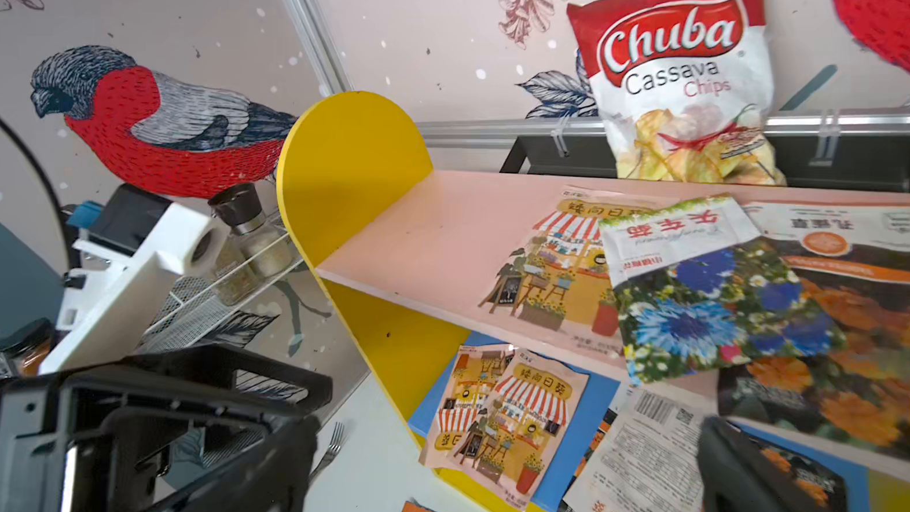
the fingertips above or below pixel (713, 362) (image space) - below
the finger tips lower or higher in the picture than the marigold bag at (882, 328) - lower
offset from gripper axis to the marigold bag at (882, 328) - right by 7.7 inches / down by 2.0 inches
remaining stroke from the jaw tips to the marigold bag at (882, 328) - 3.7 inches
